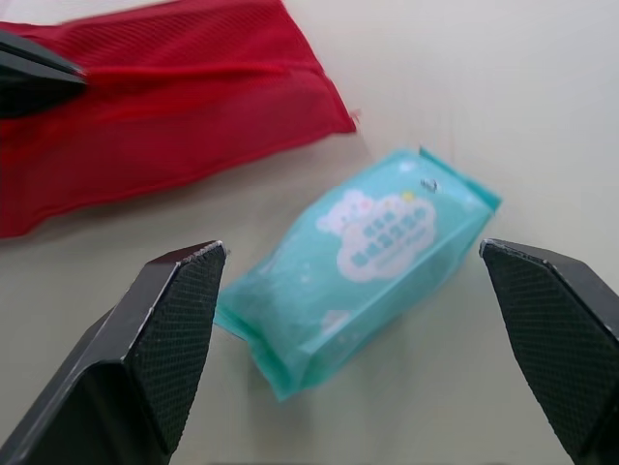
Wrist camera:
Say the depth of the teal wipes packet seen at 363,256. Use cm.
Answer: 12.0 cm
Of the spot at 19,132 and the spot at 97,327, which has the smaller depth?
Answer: the spot at 97,327
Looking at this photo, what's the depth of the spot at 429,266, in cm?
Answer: 12.3 cm
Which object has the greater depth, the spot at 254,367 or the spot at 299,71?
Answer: the spot at 299,71
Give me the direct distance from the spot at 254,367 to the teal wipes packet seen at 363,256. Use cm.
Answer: 5.1 cm
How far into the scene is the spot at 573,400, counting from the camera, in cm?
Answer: 6.7 cm
